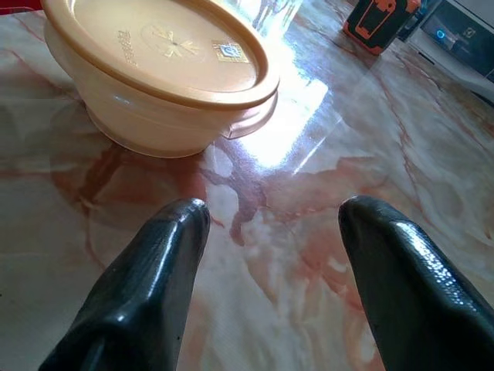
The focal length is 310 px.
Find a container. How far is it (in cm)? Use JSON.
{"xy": [186, 93], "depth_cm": 12.7}
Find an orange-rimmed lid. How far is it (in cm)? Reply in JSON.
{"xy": [184, 52], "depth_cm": 16.3}
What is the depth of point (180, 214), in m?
0.08
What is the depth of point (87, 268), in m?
0.13
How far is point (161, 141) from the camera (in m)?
0.16
